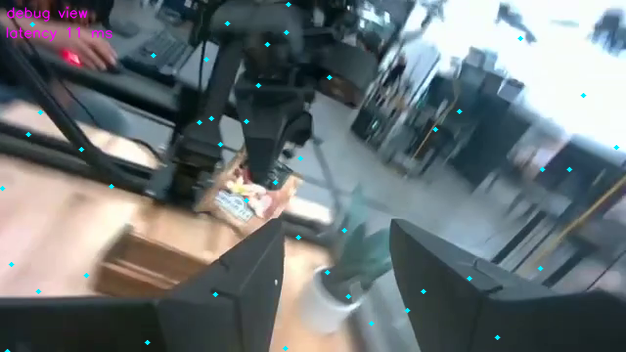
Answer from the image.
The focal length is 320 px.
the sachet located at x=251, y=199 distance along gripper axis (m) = 0.132
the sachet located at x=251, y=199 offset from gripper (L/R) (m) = left 0.058
